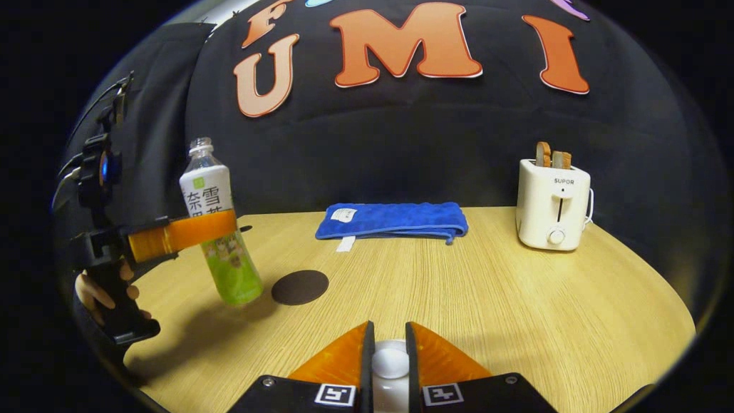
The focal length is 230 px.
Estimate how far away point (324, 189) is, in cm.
68.4
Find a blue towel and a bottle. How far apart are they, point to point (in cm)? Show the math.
Blue towel: at (364, 220), depth ≈ 53.8 cm
Bottle: at (205, 177), depth ≈ 16.2 cm
Difference in the image plane ≈ 12.6 cm
Depth difference = 53.8 − 16.2 = 37.6 cm
Straight-line distance = √(difference in the image plane² + depth difference²) = √(12.6² + 37.6²) = 39.7 cm
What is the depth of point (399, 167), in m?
0.602
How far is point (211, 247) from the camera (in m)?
0.185
